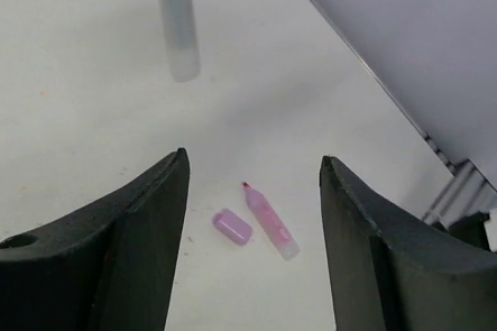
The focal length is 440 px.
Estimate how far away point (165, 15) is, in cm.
23.8
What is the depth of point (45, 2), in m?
0.53
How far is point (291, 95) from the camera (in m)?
0.66
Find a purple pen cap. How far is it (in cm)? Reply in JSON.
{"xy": [227, 221], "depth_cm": 48.7}
